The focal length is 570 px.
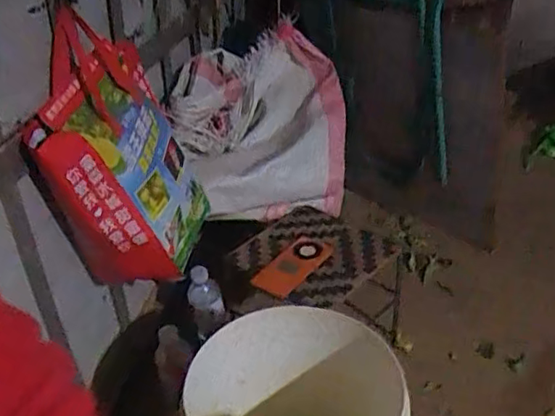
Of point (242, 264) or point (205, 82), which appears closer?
point (242, 264)

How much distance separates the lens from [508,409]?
1016 mm

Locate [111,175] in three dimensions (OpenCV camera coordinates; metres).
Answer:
(-0.218, -0.043, 0.754)

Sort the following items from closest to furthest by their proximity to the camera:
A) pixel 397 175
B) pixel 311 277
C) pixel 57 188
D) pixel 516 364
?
pixel 57 188, pixel 311 277, pixel 516 364, pixel 397 175

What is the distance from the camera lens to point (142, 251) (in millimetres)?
827

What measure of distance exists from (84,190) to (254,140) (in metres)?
0.45

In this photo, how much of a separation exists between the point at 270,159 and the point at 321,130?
4.70 inches

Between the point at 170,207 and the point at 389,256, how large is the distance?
0.39 m

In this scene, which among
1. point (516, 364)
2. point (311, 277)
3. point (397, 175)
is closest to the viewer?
point (311, 277)

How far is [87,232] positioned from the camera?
2.634 ft

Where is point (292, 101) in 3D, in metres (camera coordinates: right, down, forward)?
(0.033, -0.228, 1.231)

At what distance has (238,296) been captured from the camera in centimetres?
103.5

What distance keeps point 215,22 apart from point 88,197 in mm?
626

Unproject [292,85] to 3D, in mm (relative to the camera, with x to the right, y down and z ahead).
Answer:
(32, -259, 1213)

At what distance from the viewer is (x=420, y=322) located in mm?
1161

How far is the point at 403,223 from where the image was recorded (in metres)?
1.47

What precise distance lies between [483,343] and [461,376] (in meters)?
0.09

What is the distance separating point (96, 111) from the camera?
776mm

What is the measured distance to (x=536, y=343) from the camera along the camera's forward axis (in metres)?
1.10

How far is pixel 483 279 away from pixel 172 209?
762 mm

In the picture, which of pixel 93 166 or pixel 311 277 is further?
pixel 311 277

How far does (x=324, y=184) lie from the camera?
3.663 feet

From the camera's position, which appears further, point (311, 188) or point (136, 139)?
point (311, 188)
